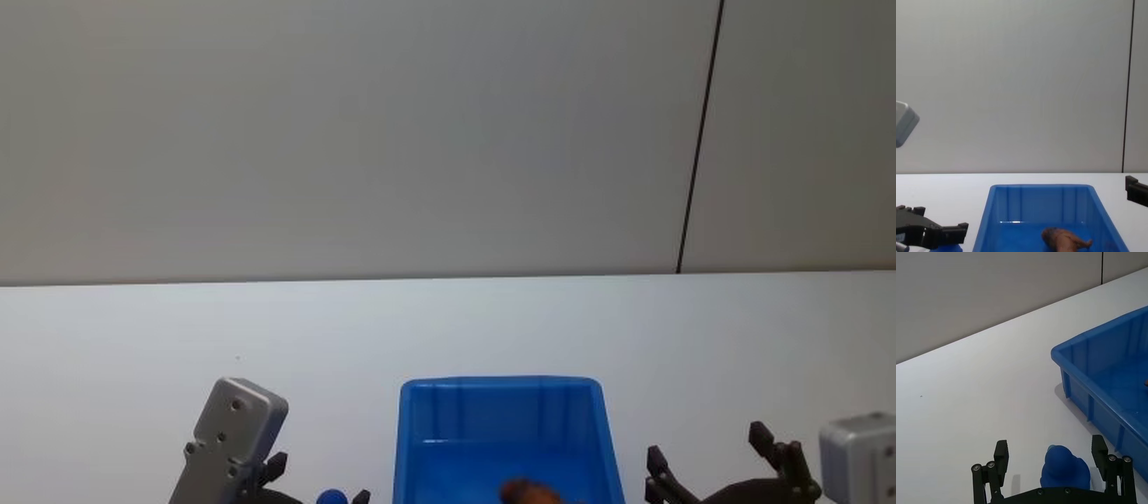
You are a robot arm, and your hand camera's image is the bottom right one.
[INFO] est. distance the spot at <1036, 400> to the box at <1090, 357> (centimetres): 9.1
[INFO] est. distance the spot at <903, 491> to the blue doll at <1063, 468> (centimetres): 17.3
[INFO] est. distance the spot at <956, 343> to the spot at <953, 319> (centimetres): 4.9
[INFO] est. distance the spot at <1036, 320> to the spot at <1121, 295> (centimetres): 21.3
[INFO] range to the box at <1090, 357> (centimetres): 26.0
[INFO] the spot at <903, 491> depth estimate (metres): 0.223
